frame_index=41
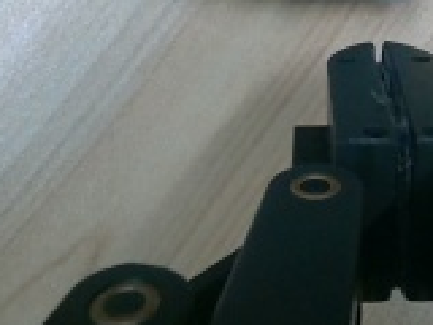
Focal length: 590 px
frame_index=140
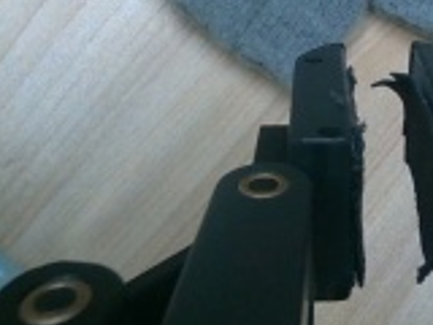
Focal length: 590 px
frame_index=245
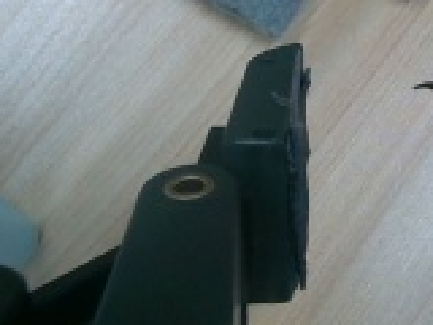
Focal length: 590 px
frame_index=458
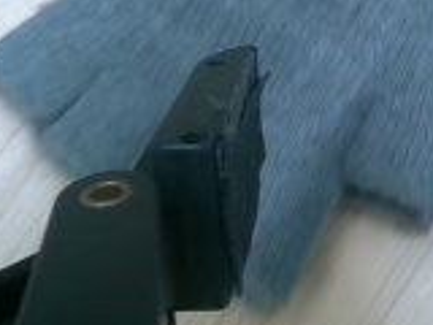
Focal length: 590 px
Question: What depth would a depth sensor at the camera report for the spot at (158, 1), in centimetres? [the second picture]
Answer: 17.6

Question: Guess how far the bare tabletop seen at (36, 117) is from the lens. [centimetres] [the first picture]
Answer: 12.3

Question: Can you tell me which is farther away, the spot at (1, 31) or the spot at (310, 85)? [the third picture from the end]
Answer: spot at (1, 31)

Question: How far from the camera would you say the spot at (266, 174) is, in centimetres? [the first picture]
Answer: 11.9

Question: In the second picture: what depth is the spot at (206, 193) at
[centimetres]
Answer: 16.7

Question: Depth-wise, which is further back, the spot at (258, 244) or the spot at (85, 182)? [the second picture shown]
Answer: spot at (85, 182)

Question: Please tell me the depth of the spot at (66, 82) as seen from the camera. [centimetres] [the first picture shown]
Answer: 12.3

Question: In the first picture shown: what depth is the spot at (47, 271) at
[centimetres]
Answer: 12.3

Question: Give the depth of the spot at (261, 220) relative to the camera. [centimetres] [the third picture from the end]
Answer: 7.0

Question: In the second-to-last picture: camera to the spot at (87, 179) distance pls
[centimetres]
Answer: 17.6

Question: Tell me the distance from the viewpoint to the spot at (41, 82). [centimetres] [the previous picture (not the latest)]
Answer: 17.9

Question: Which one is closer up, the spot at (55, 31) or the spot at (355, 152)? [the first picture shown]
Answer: spot at (355, 152)

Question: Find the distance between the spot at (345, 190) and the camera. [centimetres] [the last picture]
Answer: 15.8

